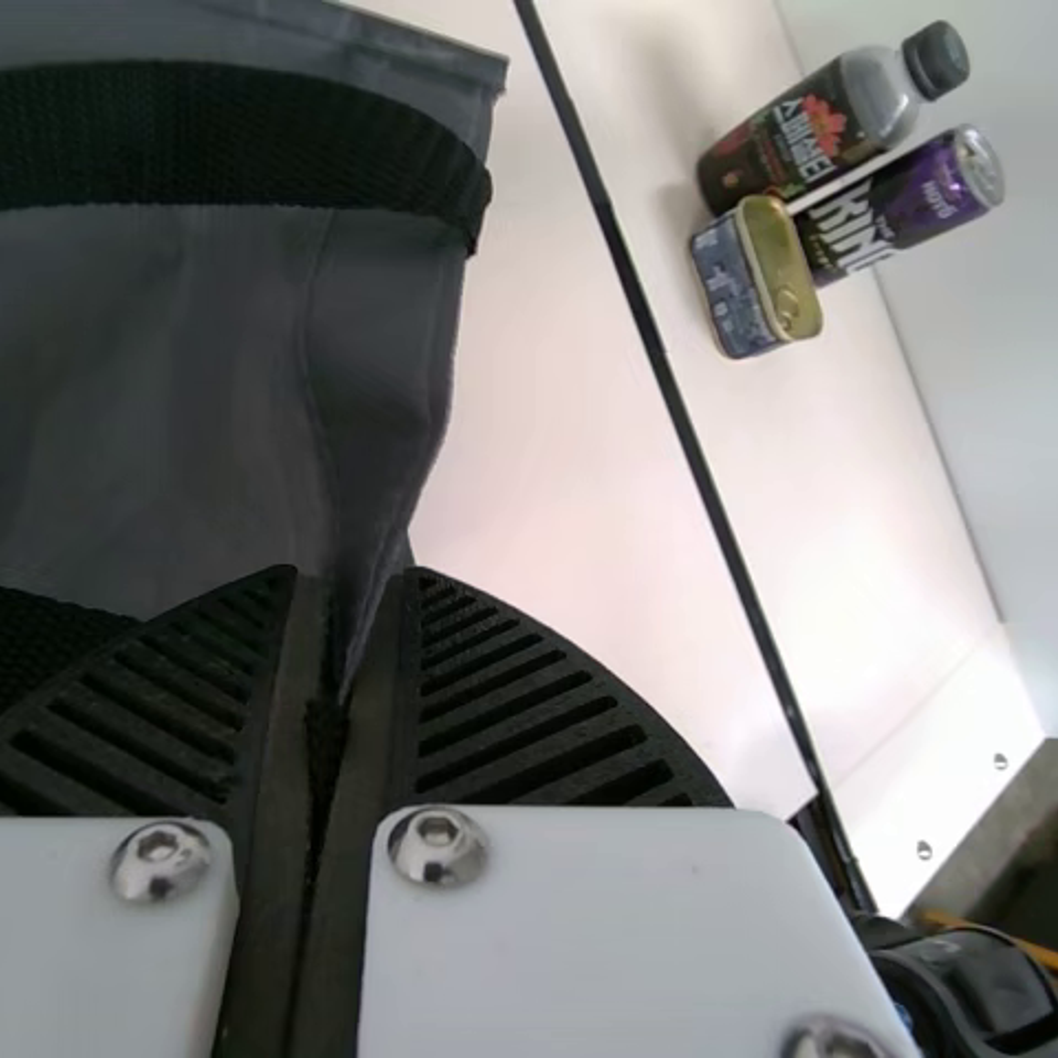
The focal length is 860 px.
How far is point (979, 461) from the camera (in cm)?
71.2
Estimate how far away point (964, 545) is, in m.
0.718
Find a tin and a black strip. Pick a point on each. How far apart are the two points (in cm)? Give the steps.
Tin: pixel (750, 263), depth ≈ 55.2 cm
Black strip: pixel (710, 494), depth ≈ 55.9 cm
Difference in the image plane ≈ 15.1 cm
Depth difference = 55.9 − 55.2 = 0.7 cm
Straight-line distance = √(difference in the image plane² + depth difference²) = √(15.1² + 0.7²) = 15.1 cm
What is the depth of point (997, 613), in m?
0.728
